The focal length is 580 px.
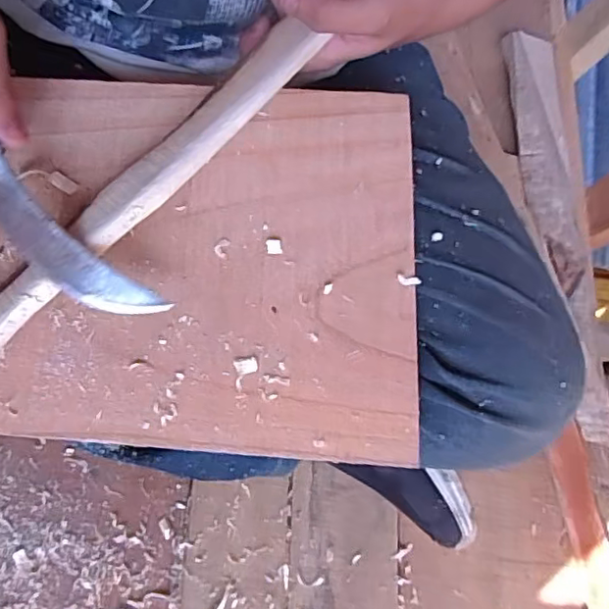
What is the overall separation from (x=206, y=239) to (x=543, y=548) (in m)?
0.415

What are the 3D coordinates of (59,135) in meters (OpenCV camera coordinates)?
(-0.141, -0.097, 0.309)

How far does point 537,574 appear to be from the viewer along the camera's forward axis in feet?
1.755

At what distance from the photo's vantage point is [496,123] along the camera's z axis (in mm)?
633

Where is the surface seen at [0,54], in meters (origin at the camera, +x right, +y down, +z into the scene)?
(-0.144, -0.119, 0.249)

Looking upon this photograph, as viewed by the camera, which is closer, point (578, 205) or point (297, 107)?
point (297, 107)

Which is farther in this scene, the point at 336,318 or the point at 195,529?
the point at 195,529

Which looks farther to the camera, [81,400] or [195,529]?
[195,529]

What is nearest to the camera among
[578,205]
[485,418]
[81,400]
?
[81,400]

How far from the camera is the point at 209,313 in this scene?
302 mm

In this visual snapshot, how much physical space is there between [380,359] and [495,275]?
0.297 ft

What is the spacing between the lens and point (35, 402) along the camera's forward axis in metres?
0.280

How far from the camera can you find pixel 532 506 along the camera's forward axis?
0.547 m

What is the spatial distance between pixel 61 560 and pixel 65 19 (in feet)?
1.357

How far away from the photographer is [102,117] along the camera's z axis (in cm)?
31.5

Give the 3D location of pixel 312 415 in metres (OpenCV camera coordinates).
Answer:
(0.001, 0.054, 0.298)

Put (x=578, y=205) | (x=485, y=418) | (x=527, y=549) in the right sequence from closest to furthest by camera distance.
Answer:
(x=485, y=418) < (x=527, y=549) < (x=578, y=205)

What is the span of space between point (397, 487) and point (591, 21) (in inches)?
20.36

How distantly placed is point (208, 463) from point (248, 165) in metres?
0.234

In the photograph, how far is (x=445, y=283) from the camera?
34.4 cm

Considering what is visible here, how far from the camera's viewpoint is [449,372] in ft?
1.074

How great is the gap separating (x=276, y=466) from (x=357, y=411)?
0.184 meters

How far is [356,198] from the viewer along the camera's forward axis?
32.5 cm
